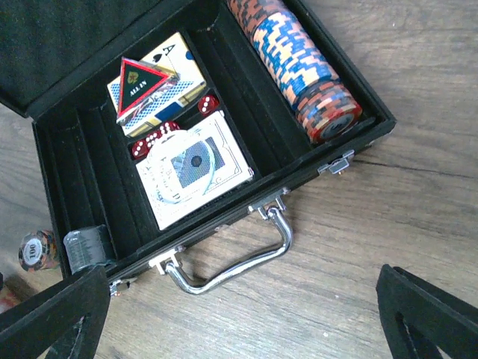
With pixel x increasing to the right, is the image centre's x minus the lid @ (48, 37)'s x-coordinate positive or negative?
positive

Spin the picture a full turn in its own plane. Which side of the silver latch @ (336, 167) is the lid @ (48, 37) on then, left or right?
left

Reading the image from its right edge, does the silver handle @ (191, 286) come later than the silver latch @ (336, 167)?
yes

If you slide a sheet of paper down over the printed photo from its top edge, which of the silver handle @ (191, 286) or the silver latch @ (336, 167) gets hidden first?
the silver latch

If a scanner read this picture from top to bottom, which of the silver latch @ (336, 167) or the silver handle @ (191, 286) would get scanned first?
the silver latch

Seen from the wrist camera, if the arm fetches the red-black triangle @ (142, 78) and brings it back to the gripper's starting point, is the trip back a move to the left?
no

